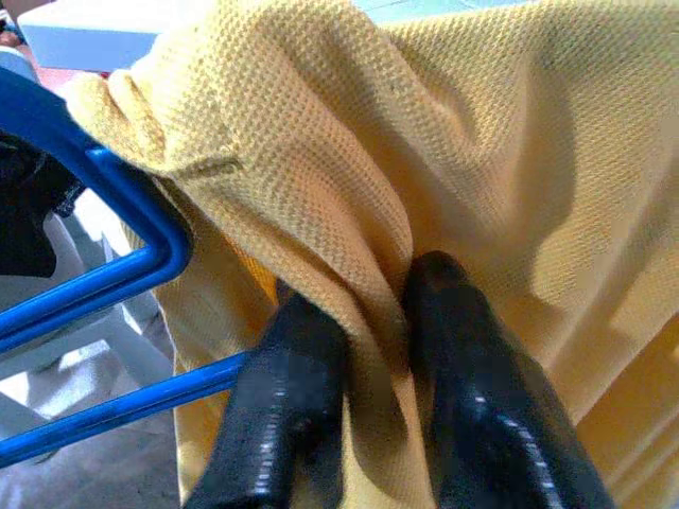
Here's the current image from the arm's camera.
Please verify whether the lens is less than 5 centimetres from pixel (x=233, y=308). Yes or no?
No.
I'm trying to figure out how much farther back pixel (x=79, y=462) is than pixel (x=314, y=73). Any idea? Round it.
80 centimetres.
Of pixel (x=220, y=319) and pixel (x=415, y=316), which has the smaller depth?
Pixel (x=415, y=316).
what is distance of pixel (x=488, y=226) to the camera
Round it.
9 centimetres.
Tell me how far into the scene pixel (x=357, y=222) sits, measured from the camera. Round it.
7 centimetres.
